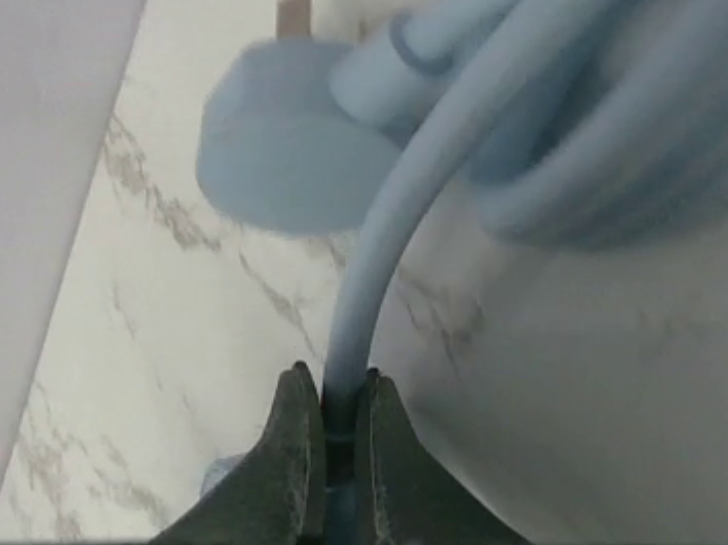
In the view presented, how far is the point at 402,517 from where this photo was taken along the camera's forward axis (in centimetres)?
8.3

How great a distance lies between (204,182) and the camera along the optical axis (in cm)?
13.3

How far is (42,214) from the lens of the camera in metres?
0.25

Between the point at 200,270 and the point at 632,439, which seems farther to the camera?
the point at 200,270

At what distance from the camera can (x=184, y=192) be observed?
0.21 meters

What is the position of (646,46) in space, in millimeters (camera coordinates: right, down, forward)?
(37, -30, 106)

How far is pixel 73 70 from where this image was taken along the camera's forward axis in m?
0.22

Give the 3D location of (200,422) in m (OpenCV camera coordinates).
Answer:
(-0.044, 0.040, 0.214)

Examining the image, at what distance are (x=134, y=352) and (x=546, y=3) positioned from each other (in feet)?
0.58

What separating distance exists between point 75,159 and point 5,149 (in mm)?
21

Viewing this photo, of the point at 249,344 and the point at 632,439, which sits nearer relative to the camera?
the point at 632,439

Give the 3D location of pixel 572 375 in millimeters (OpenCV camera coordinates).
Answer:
(32, 16, 123)

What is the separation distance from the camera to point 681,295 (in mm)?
108

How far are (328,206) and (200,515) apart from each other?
0.209 feet

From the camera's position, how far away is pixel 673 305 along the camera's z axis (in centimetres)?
10.9

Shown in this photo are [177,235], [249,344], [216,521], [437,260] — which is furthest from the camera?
[177,235]

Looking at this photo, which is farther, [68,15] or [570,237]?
[68,15]

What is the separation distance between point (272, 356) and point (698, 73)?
4.60 inches

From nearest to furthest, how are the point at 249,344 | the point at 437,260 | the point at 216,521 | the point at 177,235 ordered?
the point at 216,521
the point at 437,260
the point at 249,344
the point at 177,235

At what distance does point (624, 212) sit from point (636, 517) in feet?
0.15

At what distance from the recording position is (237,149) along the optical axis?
0.13 m

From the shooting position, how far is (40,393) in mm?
309

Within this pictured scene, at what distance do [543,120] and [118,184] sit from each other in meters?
0.15
